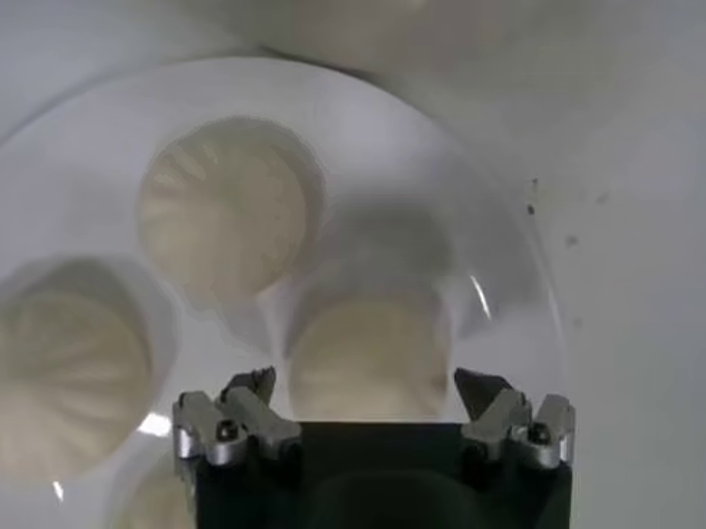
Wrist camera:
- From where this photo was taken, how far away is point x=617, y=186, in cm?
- 28.8 cm
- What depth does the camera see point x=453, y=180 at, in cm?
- 25.5 cm
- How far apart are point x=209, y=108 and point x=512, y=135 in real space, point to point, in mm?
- 170 mm
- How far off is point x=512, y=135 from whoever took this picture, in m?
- 0.279 m
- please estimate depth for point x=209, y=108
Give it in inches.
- 9.2 in
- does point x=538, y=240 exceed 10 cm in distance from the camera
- yes
